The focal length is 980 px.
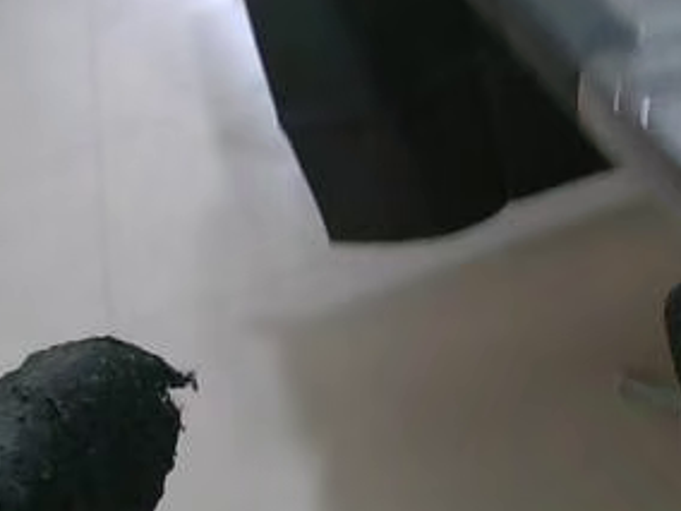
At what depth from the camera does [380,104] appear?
938mm

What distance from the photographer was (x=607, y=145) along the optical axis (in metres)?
0.242

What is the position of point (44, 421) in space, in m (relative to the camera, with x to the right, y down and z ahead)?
(-0.024, 0.013, 0.081)

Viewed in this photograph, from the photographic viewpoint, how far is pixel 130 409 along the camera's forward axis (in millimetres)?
95

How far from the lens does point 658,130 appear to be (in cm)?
21.7

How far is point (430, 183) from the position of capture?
3.318ft

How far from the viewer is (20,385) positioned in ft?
0.282

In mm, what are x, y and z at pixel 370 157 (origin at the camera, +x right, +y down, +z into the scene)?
(32, -96, 983)

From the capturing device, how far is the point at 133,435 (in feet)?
0.311

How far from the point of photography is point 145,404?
9.8 centimetres

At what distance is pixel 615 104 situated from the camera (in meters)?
0.231
